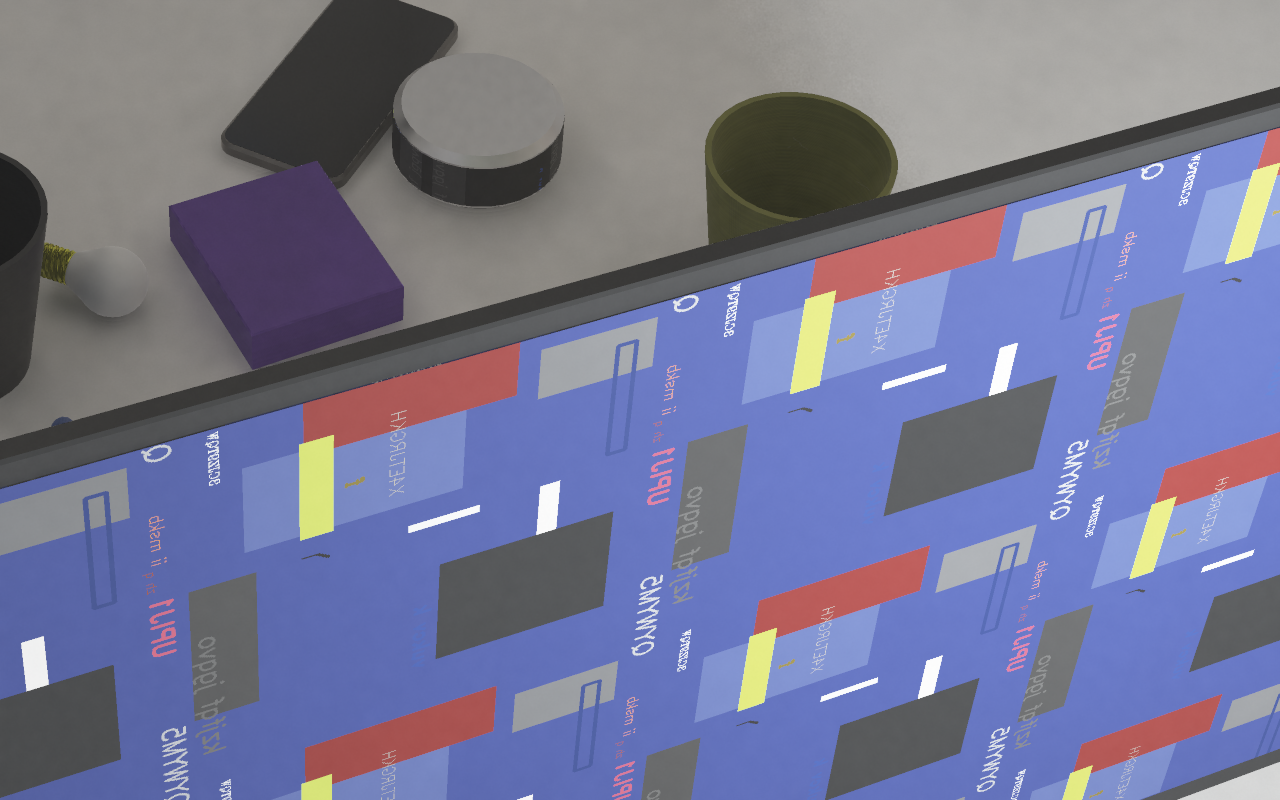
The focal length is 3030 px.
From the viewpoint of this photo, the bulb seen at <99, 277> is 1.4 m away.
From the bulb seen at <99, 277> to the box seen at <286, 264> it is 0.1 m.
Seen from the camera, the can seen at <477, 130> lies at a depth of 1.5 m.
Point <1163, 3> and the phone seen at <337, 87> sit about 0.5 m from each other.
